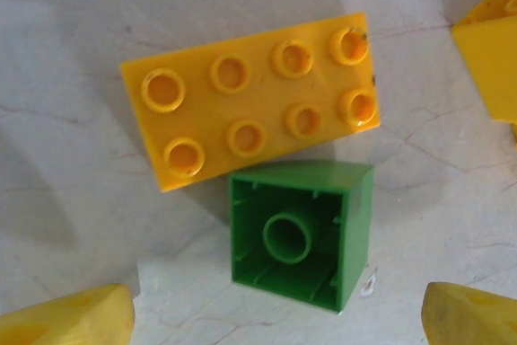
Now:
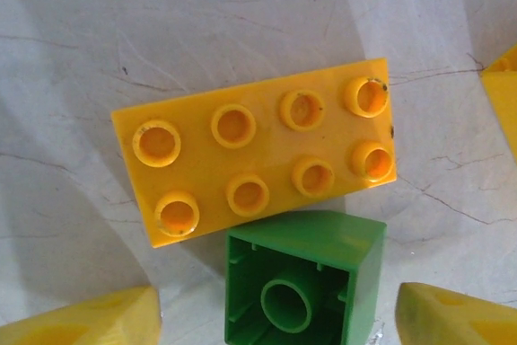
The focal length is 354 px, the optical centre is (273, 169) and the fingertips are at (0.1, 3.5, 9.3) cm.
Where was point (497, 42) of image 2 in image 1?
[464, 1]
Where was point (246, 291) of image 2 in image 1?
[249, 231]
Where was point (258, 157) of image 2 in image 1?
[255, 102]
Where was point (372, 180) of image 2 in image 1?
[358, 123]
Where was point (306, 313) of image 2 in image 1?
[305, 241]
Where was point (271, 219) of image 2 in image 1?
[268, 165]
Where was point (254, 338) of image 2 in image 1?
[259, 274]
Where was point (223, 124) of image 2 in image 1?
[222, 73]
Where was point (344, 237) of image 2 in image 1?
[335, 173]
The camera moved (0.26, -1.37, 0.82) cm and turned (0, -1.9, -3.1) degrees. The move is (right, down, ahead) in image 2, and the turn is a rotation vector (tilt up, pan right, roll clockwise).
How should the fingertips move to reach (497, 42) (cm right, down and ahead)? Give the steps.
Match in image 1: (464, 1)
Lens distortion: small
Corrected for the turn = (464, 1) rotated by (0, 1.9, 3.1) degrees = (488, 9)
Shift in y = 9 - 42 = -33 px
Pixels from centre = 9 - 169 = -160 px
Depth = (focal length * move down - pixels from centre * move ahead) / shift = (354 * (-1.37) - (-160) * 0.82) / (-33) = (-484.98 - (-131.2)) / (-33) = -353.78 / (-33) = 10.7 cm
Right of the camera = (x - centre x) * depth / focal length = (497 - 273) * 10.7 / 354 = 6.8 cm
Down from the camera = (y - centre y) * depth / focal length = (42 - 169) * 10.7 / 354 = -3.8 cm
From the fingertips = (right, down, depth) - fingertips = (6.8, -3.8, 10.7) - (0.1, 3.5, 9.3) = (6.7, -7.3, 1.4) cm
If I closed now, would that point be between the fingertips? no
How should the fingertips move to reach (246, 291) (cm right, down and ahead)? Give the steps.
Match in image 1: (249, 231)
Lens distortion: small
Corrected for the turn = (249, 231) rotated by (0, 1.9, 3.1) degrees = (257, 230)
Shift in y = 230 - 291 = -61 px
Pixels from centre = 230 - 169 = 61 px
Depth = (focal length * move down - pixels from centre * move ahead) / shift = (354 * (-1.37) - 61 * 0.82) / (-61) = (-484.98 - 50.02) / (-61) = -535 / (-61) = 8.8 cm
Right of the camera = (x - centre x) * depth / focal length = (246 - 273) * 8.8 / 354 = -0.7 cm
Down from the camera = (y - centre y) * depth / focal length = (291 - 169) * 8.8 / 354 = 3.0 cm
From the fingertips = (right, down, depth) - fingertips = (-0.7, 3.0, 8.8) - (0.1, 3.5, 9.3) = (-0.8, -0.5, -0.5) cm
If I closed now, would that point be between the fingertips? yes
